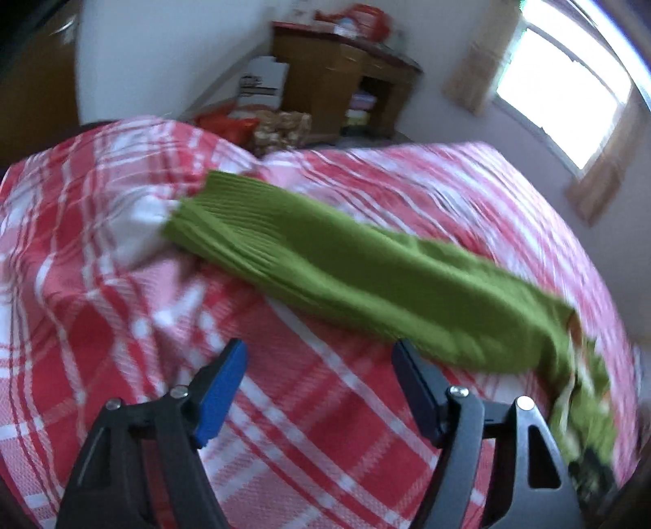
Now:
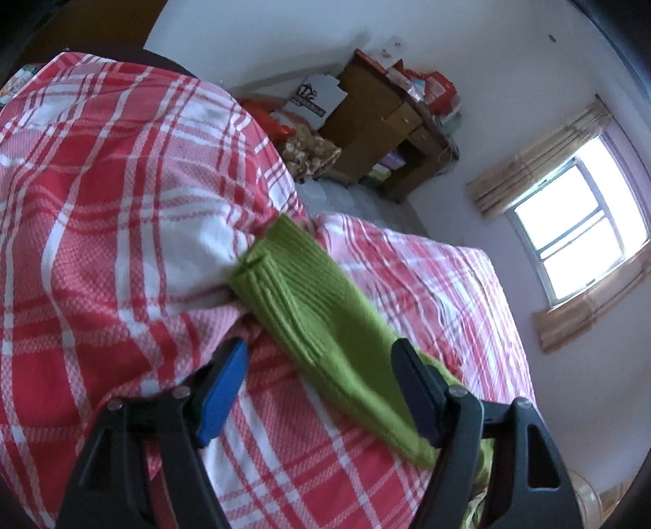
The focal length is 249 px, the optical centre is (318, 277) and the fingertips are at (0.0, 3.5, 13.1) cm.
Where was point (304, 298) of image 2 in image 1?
[241, 223]
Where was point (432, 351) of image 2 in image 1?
[439, 236]
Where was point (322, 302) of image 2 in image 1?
[264, 221]
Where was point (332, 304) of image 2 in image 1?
[276, 219]
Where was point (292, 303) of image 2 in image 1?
[225, 230]
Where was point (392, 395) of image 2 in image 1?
[386, 291]
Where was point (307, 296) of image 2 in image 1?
[244, 220]
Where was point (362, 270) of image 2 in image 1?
[321, 186]
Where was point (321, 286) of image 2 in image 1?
[259, 208]
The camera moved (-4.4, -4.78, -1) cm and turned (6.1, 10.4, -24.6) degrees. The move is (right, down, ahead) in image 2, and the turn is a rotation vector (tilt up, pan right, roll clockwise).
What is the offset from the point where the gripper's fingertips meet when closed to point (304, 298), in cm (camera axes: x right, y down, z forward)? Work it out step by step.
In image 1: (241, 223)
Lens distortion: small
With the camera's turn undone = (241, 223) rotated by (-6.1, -10.4, 24.6) degrees = (218, 209)
Shift in y = 209 − 298 = -89 px
Pixels from centre = 209 − 277 = -68 px
Depth = (focal length × move down − pixels from centre × move ahead) / shift = (249 × (-4.78) − (-68) × (-1)) / (-89) = (-1190.22 − 68) / (-89) = -1258.22 / (-89) = 14.1 cm
Right of the camera = (x − centre x) × depth / focal length = (304 − 318) × 14.1 / 249 = -0.8 cm
Down from the camera = (y − centre y) × depth / focal length = (298 − 277) × 14.1 / 249 = 1.2 cm
From the fingertips = (right, down, depth) − fingertips = (-0.8, 1.2, 14.1) − (0.0, 3.5, 13.1) = (-0.8, -2.3, 1.0) cm
Between the fingers? no
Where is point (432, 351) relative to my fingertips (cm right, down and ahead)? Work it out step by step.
In image 1: (439, 236)
Lens distortion: too large to triangulate
Depth ≈ 22.4 cm
Right of the camera ≈ 11.6 cm
Down from the camera ≈ 7.5 cm
From the fingertips = (right, down, depth) − fingertips = (11.6, 7.5, 22.4) − (0.0, 3.5, 13.1) = (11.6, 4.0, 9.3) cm
Between the fingers? no
